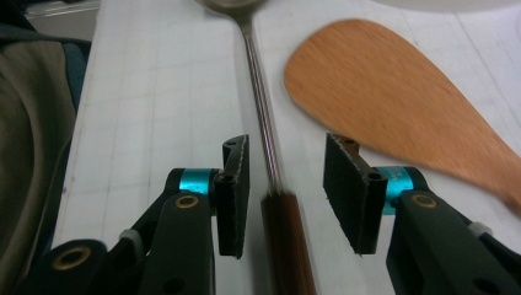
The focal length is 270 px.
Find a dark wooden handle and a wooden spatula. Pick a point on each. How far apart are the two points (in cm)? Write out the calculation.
Dark wooden handle: at (291, 273), depth ~ 11.8 cm
Wooden spatula: at (364, 82), depth ~ 14.7 cm
Gap across the image ~ 10.1 cm
Depth gap = 14.7 - 11.8 = 2.9 cm
Straight-line distance = sqrt(gap across the image**2 + depth gap**2) = sqrt(10.1**2 + 2.9**2) = 10.5 cm
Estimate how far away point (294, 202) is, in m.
0.13
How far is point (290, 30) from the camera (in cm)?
17.8
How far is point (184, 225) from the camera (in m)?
0.06
